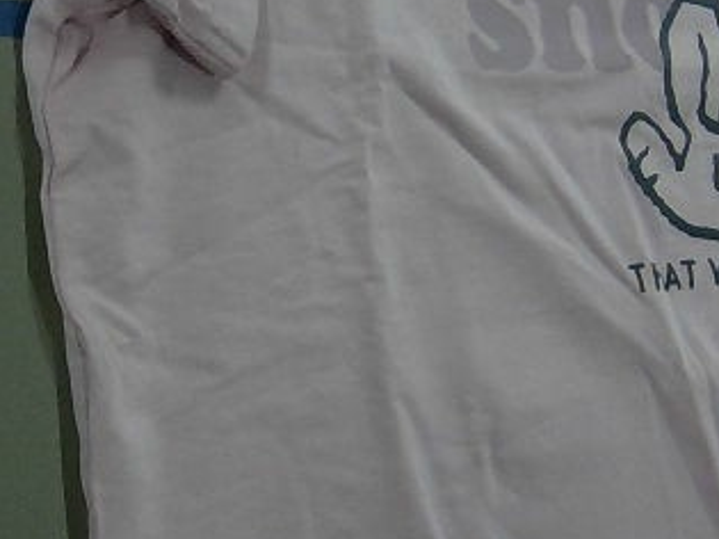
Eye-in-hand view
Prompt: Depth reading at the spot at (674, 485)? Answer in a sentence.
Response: The camera's distance to the spot at (674, 485) comes out to 0.372 metres.

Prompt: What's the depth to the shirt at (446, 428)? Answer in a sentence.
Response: The z-distance from the camera to the shirt at (446, 428) is 0.328 metres.

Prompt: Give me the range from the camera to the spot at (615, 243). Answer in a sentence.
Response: Looking through the camera, the spot at (615, 243) is about 0.368 metres away.

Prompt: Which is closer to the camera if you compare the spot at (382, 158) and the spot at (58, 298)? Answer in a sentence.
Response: Of the spot at (382, 158) and the spot at (58, 298), the shallower in depth is the spot at (58, 298).

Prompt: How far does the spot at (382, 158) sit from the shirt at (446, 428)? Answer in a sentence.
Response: The vector from the shirt at (446, 428) to the spot at (382, 158) has a length of 0.084 metres.

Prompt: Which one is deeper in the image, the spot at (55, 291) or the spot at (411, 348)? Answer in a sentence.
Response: Checking the spot at (411, 348) against the spot at (55, 291), the farther from the camera turns out to be the spot at (411, 348).

